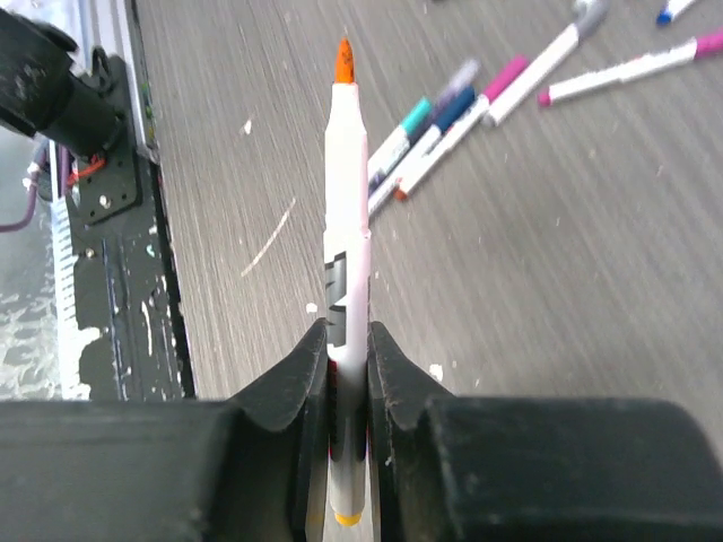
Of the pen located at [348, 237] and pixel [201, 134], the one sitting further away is pixel [201, 134].
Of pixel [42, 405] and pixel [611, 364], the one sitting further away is pixel [611, 364].
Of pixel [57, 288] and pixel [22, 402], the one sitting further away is pixel [57, 288].
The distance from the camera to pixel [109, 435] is thirty-three millimetres.
